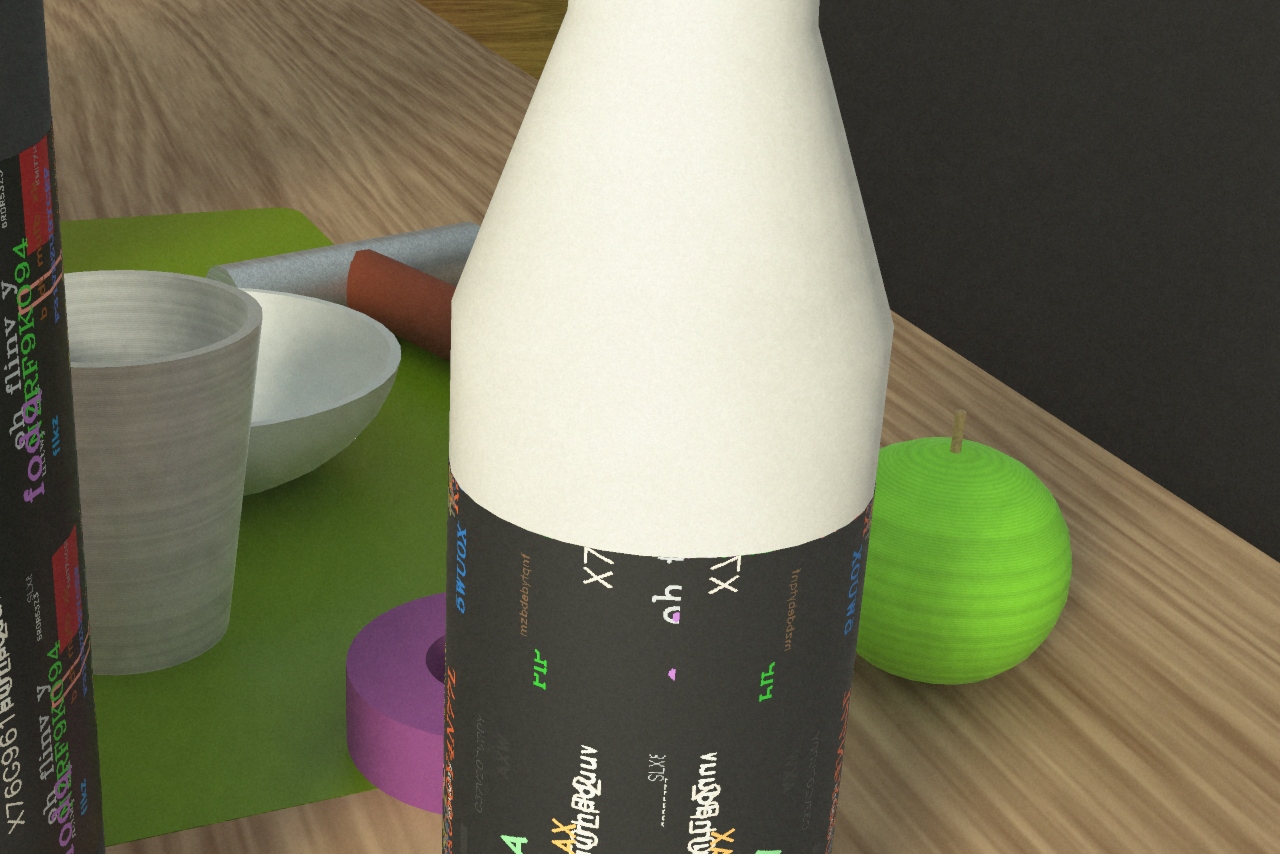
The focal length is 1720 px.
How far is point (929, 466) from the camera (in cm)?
39.9
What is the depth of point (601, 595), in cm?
21.9
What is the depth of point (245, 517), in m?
0.479
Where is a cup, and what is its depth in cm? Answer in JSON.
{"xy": [160, 457], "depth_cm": 37.5}
